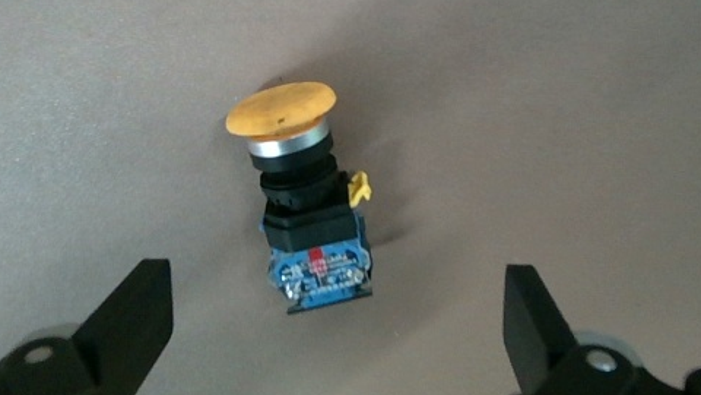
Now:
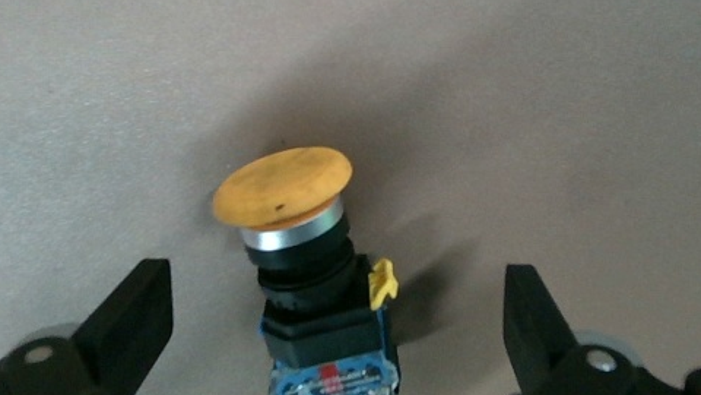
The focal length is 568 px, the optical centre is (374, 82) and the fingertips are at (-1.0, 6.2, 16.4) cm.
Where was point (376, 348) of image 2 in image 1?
[353, 237]
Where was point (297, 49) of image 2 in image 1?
[292, 3]
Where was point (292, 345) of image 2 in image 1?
[288, 234]
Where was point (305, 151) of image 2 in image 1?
[299, 84]
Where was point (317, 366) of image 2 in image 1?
[307, 250]
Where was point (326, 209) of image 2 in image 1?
[316, 126]
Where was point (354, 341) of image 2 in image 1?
[336, 231]
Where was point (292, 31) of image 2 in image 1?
out of view
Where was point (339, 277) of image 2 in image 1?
[325, 181]
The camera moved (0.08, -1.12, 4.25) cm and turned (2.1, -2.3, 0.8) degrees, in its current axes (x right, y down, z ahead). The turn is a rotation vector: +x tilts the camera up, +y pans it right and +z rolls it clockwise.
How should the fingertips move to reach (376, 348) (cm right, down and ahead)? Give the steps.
In image 1: (353, 237)
Lens distortion: small
With the camera's turn undone = (353, 237) rotated by (-2.1, 2.3, -0.8) degrees = (378, 260)
Disparity in y = 260 − 348 = -88 px
Pixels from centre = 260 − 82 = 178 px
Depth = (focal length × move down − pixels from centre × move ahead) ÷ disparity = (568 × (-1.12) − 178 × 4.25) ÷ (-88) = (-636.16 − 756.5) ÷ (-88) = -1392.66 ÷ (-88) = 15.8 cm
Right of the camera = (x − centre x) × depth ÷ focal length = (376 − 374) × 15.8 ÷ 568 = 0.1 cm
Down from the camera = (y − centre y) × depth ÷ focal length = (348 − 82) × 15.8 ÷ 568 = 7.4 cm
Offset = (right, down, depth) − fingertips = (0.1, 7.4, 15.8) − (-1.0, 6.2, 16.4) = (1.1, 1.2, -0.6) cm
Between the fingers? maybe
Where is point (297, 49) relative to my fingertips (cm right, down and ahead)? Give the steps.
In image 1: (292, 3)
Lens distortion: small
With the camera's turn undone = (292, 3) rotated by (-2.1, 2.3, -0.8) degrees = (315, 25)
Disparity in y = 25 − 49 = -24 px
Pixels from centre = 25 − 82 = -57 px
Depth = (focal length × move down − pixels from centre × move ahead) ÷ disparity = (568 × (-1.12) − (-57) × 4.25) ÷ (-24) = (-636.16 − (-242.25)) ÷ (-24) = -393.91 ÷ (-24) = 16.4 cm
Right of the camera = (x − centre x) × depth ÷ focal length = (297 − 374) × 16.4 ÷ 568 = -2.2 cm
Down from the camera = (y − centre y) × depth ÷ focal length = (49 − 82) × 16.4 ÷ 568 = -1.0 cm
Offset = (right, down, depth) − fingertips = (-2.2, -1.0, 16.4) − (-1.0, 6.2, 16.4) = (-1.2, -7.2, 0.0) cm
Between the fingers? no
